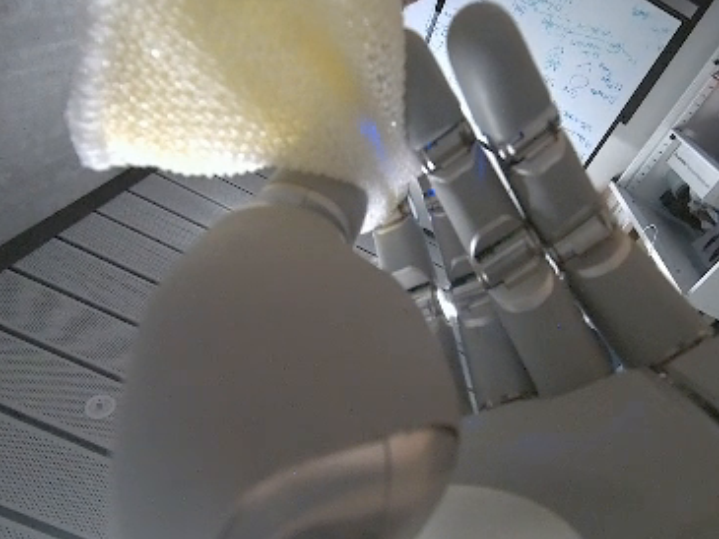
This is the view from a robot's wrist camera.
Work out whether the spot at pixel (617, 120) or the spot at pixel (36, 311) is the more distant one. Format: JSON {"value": "spot at pixel (617, 120)"}
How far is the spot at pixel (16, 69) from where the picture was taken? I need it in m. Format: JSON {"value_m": 1.40}
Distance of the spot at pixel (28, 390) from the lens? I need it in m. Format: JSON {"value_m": 1.29}
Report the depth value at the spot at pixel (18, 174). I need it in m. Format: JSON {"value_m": 1.55}
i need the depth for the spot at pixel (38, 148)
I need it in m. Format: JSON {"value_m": 1.59}
